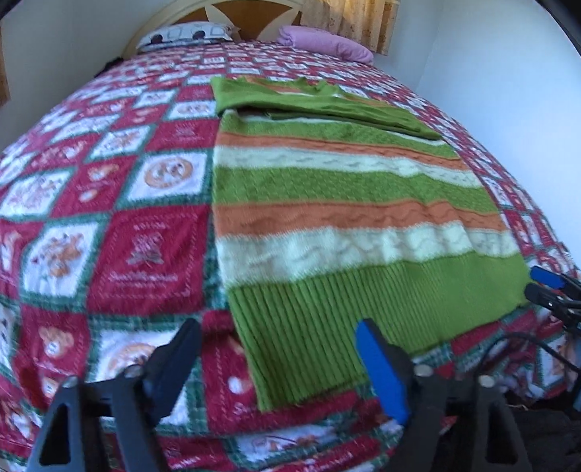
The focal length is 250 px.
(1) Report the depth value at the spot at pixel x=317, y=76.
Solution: 62.0 cm
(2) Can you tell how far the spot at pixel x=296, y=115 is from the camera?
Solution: 33.1 cm
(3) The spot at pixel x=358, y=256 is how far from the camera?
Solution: 18.5 cm
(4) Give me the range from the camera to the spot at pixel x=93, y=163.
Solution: 21.7 cm
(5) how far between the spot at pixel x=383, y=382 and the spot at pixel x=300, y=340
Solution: 7.1 cm
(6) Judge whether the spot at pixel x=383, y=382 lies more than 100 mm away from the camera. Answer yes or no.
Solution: no
